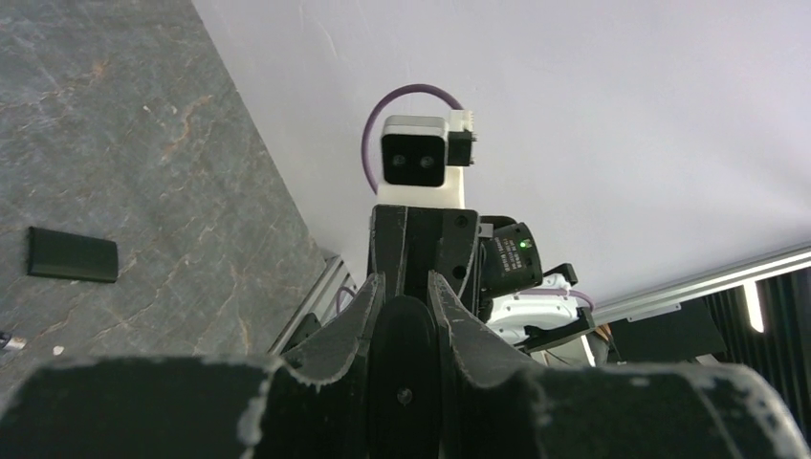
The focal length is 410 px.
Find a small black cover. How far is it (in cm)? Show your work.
Pixel: (69, 255)
Edges: (71, 278), (75, 234)
Apparent size = √((75 − 71)² + (278 − 234)²) = 44 px
True size ≈ 3.7 cm
Depth = focal length × true size ÷ apparent size = 410 × 3.7 ÷ 44 = 34.5 cm
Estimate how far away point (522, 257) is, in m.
0.329
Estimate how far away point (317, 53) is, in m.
0.706
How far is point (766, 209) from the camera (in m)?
0.741
